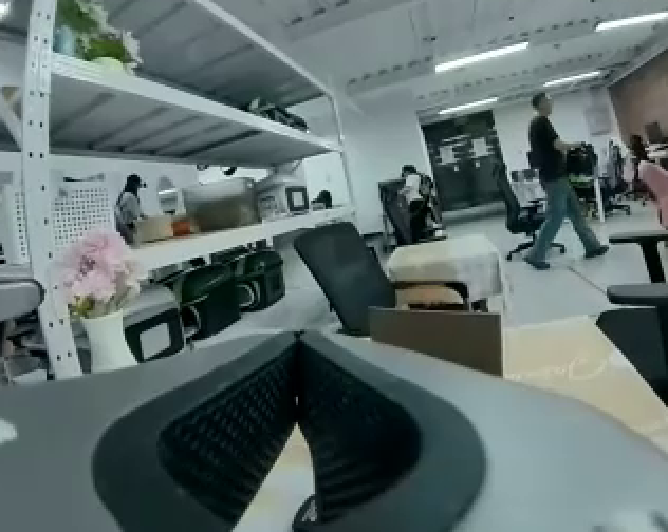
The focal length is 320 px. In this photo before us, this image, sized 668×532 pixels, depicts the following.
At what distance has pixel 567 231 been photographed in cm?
397.7

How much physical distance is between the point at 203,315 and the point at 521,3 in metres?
4.223

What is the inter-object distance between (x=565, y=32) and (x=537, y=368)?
16.500 feet

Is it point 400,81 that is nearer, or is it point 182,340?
point 182,340

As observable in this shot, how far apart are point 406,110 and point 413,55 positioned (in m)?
0.975

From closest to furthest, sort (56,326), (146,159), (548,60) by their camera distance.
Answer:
1. (56,326)
2. (146,159)
3. (548,60)

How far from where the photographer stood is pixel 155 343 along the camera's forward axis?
2.924 ft

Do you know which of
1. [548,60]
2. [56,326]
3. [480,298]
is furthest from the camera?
[548,60]

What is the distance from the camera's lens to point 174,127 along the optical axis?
1016 mm

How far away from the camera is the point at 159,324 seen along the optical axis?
91.3cm

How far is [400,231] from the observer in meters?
2.833

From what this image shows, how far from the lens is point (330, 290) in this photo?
112.3cm

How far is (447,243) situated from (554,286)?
1.266m

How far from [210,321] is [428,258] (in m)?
1.226

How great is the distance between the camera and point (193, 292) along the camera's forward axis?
1.123m

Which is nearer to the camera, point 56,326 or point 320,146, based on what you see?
point 56,326

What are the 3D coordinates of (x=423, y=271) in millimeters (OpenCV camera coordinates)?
(489, 38, 1768)

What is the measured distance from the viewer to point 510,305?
1.641 meters

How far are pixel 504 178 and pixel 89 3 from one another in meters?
3.998

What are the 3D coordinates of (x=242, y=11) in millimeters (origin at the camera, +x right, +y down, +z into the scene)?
(-788, -2189, 2128)

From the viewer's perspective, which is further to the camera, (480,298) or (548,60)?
(548,60)

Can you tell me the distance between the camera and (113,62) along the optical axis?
589 millimetres

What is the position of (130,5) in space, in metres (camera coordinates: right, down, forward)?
(-0.696, -0.848, 0.710)
